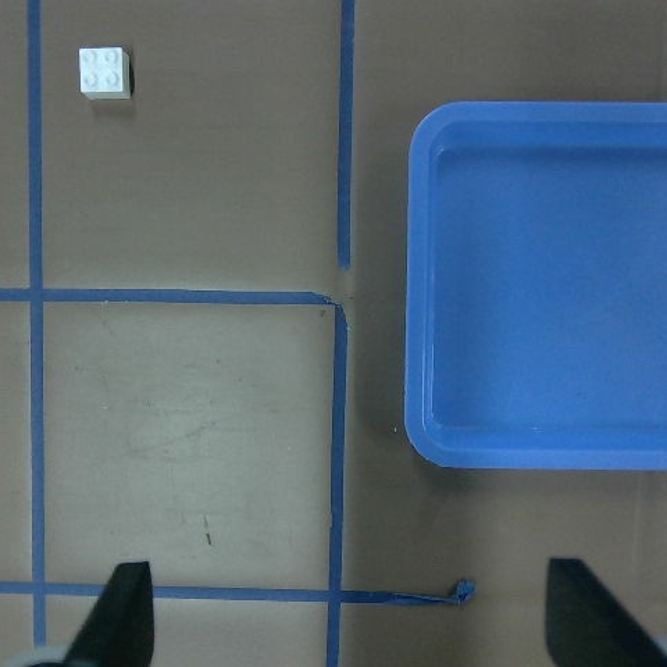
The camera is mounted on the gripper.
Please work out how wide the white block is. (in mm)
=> 35
